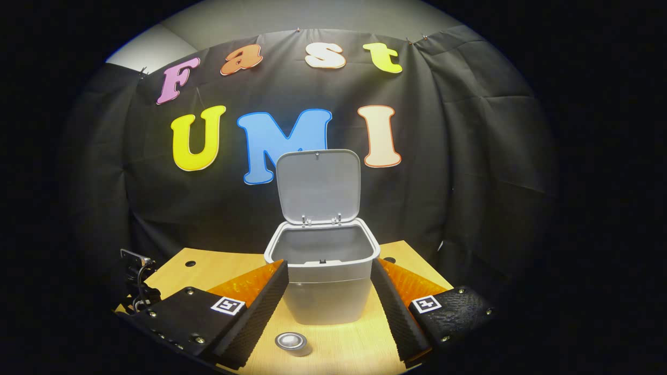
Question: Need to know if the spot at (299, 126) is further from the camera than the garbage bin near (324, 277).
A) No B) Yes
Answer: B

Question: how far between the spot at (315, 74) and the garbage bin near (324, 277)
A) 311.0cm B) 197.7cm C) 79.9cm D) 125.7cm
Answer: C

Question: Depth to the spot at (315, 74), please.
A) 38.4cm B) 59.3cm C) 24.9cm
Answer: B

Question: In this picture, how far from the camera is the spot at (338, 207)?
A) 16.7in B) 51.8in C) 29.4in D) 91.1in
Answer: A

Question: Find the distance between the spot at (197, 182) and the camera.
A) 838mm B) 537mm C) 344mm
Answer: B

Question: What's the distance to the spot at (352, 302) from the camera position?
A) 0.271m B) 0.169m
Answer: A

